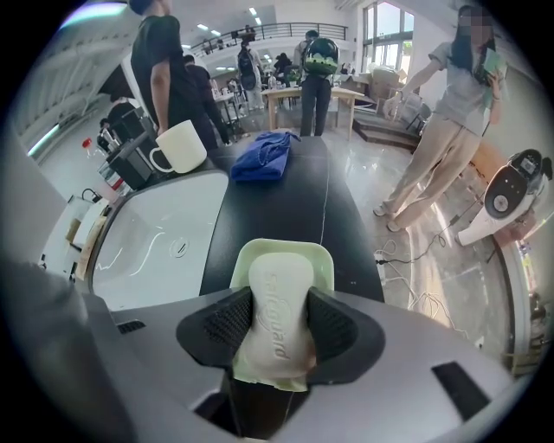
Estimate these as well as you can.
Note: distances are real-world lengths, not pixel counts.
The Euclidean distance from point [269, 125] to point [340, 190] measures 273.7 centimetres.
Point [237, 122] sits 207.6 centimetres from the camera.
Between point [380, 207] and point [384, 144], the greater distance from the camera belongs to point [384, 144].
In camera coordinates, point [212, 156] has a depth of 26.9 centimetres.
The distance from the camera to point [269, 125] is 218.4 centimetres.
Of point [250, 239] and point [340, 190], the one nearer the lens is point [250, 239].
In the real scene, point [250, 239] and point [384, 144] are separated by 272.1 centimetres, point to point.
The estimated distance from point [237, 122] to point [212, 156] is 261.5 centimetres.
